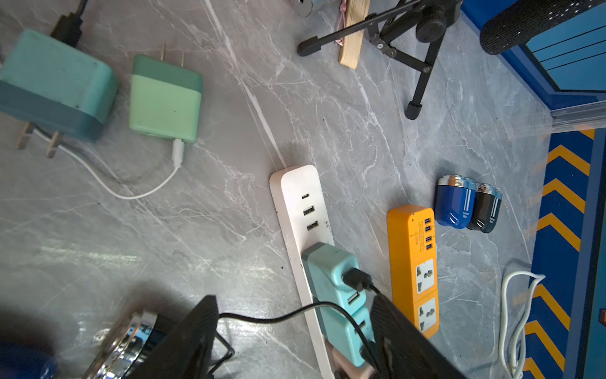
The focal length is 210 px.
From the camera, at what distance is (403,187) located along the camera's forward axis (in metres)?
0.287

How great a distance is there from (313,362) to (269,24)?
33.0 cm

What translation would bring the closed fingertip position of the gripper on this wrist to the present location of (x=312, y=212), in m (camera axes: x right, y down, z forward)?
(0.015, -0.028, 0.101)

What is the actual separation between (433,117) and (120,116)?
0.366m

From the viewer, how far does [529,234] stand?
47.6cm

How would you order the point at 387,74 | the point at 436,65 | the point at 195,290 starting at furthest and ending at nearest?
the point at 436,65
the point at 387,74
the point at 195,290

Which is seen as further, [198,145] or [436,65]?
[436,65]

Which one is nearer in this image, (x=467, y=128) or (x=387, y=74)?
(x=387, y=74)

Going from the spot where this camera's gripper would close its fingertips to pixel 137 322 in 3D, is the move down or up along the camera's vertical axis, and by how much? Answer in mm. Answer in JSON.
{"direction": "down", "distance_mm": 37}

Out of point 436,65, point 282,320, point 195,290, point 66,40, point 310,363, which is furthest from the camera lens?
point 436,65

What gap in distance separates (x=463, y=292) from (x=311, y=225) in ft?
1.146

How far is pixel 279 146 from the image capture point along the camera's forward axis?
207 millimetres

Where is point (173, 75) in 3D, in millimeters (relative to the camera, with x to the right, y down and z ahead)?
(-84, -70, 144)

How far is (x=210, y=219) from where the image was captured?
183 mm

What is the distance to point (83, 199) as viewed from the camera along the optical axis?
146 millimetres

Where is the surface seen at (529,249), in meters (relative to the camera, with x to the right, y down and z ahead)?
(0.525, 0.135, 0.477)

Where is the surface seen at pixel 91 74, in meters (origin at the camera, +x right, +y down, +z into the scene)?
(-0.124, -0.063, 0.128)

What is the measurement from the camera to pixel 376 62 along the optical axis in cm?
25.6

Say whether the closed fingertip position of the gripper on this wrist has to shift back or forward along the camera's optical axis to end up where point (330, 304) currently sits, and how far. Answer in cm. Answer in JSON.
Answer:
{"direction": "forward", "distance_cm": 6.3}

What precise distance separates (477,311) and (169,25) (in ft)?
1.920

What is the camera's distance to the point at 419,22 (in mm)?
179

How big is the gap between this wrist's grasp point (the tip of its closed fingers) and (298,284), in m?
0.126

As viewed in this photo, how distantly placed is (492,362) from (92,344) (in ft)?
2.097

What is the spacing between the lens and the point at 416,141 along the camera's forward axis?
0.294 metres

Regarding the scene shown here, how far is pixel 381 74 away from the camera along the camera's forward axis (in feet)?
0.855

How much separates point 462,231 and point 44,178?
501 mm

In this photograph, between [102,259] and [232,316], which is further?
[232,316]
